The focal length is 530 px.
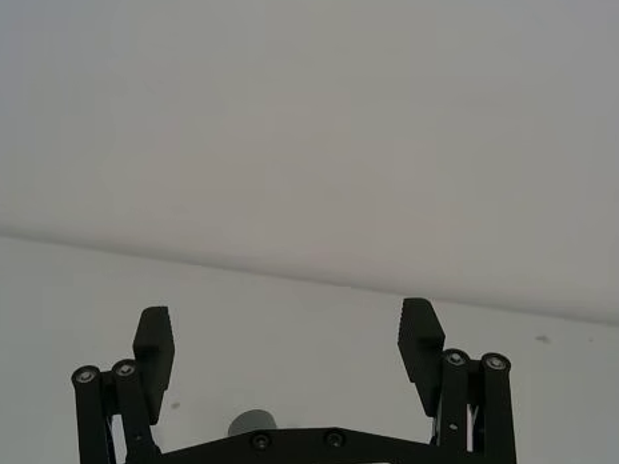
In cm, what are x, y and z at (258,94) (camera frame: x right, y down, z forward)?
(-4.1, -10.9, 42.0)

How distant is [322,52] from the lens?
1.315 ft

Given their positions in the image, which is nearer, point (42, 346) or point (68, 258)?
point (42, 346)

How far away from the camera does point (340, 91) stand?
412mm

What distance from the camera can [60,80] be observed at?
429 mm

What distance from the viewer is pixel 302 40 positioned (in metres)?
0.398

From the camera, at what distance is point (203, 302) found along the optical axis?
0.434 m

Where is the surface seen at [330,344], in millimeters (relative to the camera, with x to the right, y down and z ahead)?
(16, 87, 402)

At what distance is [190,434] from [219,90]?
262 millimetres

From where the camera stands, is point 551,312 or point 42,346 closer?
point 42,346

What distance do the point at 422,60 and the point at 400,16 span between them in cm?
3.5

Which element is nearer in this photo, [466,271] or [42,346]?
[42,346]

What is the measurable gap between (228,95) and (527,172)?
0.798ft

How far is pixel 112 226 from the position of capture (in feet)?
1.596

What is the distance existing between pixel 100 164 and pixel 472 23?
32.1 centimetres

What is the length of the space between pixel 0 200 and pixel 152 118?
0.186 metres

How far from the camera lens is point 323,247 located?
473mm

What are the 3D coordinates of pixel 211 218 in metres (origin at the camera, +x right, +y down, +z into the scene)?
(-0.089, -0.012, 0.474)

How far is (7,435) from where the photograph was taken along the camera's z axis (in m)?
0.295

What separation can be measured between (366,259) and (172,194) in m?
0.183

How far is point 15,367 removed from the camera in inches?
13.51
